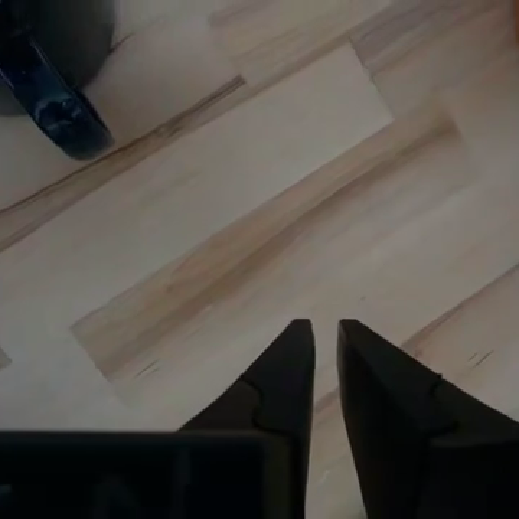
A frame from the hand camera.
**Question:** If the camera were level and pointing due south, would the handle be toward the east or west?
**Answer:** east

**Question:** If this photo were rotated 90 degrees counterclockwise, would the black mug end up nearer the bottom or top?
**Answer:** bottom

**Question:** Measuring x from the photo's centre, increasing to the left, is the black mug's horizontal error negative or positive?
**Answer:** positive

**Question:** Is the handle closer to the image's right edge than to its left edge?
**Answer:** no

